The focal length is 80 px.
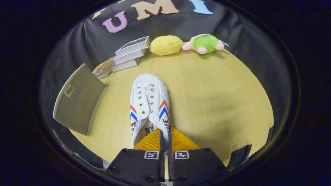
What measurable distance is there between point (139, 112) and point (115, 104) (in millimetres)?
144

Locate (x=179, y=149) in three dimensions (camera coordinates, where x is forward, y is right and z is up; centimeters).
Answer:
(8.4, 1.5, -7.4)

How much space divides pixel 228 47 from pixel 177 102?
2.898 feet

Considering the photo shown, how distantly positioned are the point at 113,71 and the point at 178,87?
0.406 metres

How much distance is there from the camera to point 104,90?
312 millimetres

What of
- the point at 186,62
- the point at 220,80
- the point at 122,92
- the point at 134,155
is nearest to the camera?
the point at 134,155

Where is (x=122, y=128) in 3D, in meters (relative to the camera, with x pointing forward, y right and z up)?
(0.188, -0.119, -0.098)

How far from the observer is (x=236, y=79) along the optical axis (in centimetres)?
22.9

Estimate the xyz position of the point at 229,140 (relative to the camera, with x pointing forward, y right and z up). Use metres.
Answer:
(0.124, 0.138, -0.113)

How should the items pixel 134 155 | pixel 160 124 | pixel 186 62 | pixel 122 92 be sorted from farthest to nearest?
pixel 186 62 > pixel 122 92 > pixel 160 124 > pixel 134 155

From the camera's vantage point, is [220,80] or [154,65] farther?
[154,65]

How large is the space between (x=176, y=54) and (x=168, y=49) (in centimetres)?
6.4

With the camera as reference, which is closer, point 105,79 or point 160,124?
point 160,124

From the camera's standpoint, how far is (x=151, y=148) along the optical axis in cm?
8.4

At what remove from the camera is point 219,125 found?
154 mm

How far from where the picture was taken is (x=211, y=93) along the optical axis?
212 mm

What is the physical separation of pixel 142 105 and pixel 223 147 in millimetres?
207

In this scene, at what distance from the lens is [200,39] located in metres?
0.274

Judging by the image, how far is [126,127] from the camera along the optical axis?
18.8 cm

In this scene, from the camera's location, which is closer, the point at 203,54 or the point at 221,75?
the point at 221,75

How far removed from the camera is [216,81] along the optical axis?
0.235 meters

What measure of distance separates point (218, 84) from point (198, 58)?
0.642ft

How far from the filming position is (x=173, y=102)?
21.5 cm
